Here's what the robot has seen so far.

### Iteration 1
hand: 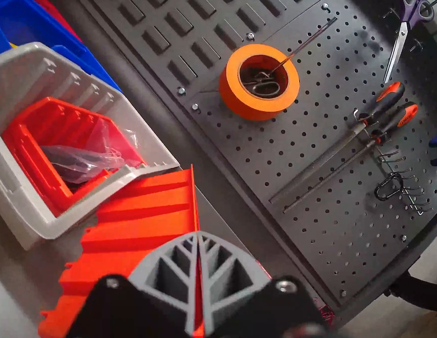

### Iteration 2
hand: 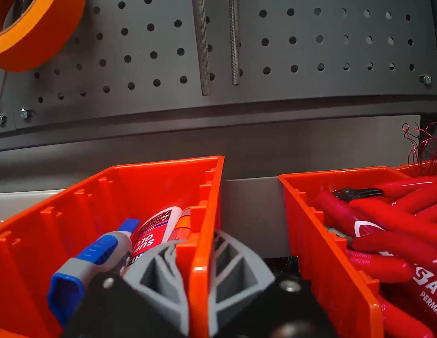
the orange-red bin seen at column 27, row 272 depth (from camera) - 10 cm.
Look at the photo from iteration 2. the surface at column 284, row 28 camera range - 21 cm.
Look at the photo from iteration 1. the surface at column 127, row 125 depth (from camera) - 36 cm.
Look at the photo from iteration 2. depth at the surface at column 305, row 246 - 17 cm.
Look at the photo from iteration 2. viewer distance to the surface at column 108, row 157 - 34 cm.
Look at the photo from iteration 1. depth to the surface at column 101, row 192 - 16 cm.
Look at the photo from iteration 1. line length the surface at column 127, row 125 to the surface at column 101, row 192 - 23 cm.
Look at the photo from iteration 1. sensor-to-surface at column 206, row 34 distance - 40 cm.
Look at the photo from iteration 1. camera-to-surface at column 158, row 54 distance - 40 cm.
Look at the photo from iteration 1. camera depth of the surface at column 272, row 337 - 6 cm.
